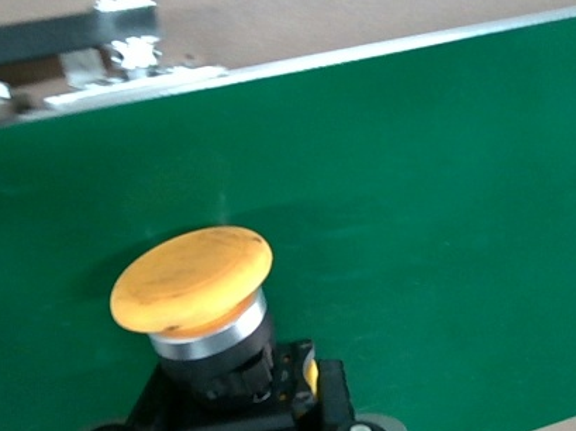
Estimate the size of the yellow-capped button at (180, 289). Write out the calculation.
Physical size ≈ 4.0 cm
Opposite edges: (117, 321), (268, 246)
Size in the image = sqrt((268 - 117)^2 + (321 - 246)^2) = 169 px
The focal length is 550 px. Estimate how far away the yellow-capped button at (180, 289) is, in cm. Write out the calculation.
Distance = focal length * physical size / size in the image = 550 * 4.0 / 169 = 13.0 cm
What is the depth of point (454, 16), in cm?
23.5
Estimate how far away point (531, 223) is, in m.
0.181
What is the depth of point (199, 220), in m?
0.156
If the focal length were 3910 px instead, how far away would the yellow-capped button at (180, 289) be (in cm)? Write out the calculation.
Distance = focal length * physical size / size in the image = 3910 * 4.0 / 169 = 92.5 cm
